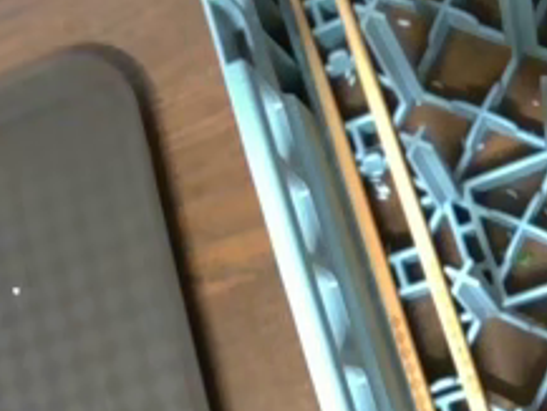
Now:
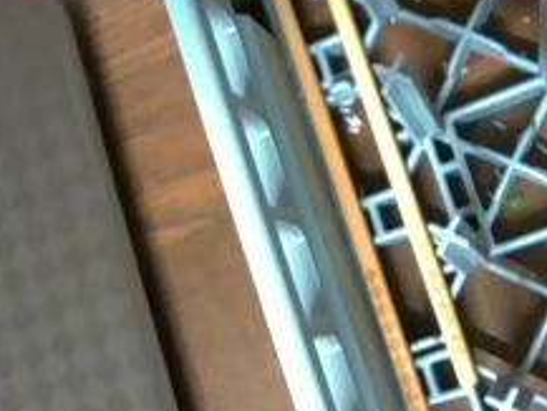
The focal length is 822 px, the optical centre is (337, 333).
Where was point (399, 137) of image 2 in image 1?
[423, 202]
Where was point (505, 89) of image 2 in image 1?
[516, 161]
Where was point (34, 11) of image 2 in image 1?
[105, 93]
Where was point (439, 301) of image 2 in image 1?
[457, 346]
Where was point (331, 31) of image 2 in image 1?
[365, 111]
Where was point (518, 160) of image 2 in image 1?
[527, 221]
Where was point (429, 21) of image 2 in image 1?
[450, 103]
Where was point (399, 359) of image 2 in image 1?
[419, 397]
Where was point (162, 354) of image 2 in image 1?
[204, 394]
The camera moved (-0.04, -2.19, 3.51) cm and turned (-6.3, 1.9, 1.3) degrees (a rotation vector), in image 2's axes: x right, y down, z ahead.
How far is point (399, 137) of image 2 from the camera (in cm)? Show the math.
In image 1: (423, 202)
Lens distortion: small
Without the rotation = (423, 202) rotated by (6.3, -1.9, -1.3) degrees = (393, 106)
Disparity in y = 106 − 137 = -31 px
Pixels from centre = 106 − 333 = -227 px
Depth = (focal length × move down − pixels from centre × move ahead) ÷ disparity = (822 × (-2.19) − (-227) × 3.51) ÷ (-31) = (-1800.18 − (-796.77)) ÷ (-31) = -1003.41 ÷ (-31) = 32.4 cm
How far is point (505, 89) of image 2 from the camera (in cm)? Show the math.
In image 1: (516, 161)
Lens distortion: small
Without the rotation = (516, 161) rotated by (6.3, -1.9, -1.3) degrees = (487, 62)
Disparity in y = 62 − 89 = -27 px
Pixels from centre = 62 − 333 = -271 px
Depth = (focal length × move down − pixels from centre × move ahead) ÷ disparity = (822 × (-2.19) − (-271) × 3.51) ÷ (-27) = (-1800.18 − (-951.21)) ÷ (-27) = -848.97 ÷ (-27) = 31.4 cm
